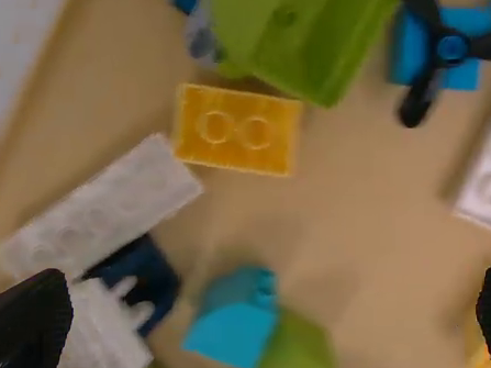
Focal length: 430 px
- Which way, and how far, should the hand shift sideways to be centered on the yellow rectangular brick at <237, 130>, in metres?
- 0.015 m to the left, roughly.
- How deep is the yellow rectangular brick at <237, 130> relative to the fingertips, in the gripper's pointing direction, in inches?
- I'd say 3.6 in.
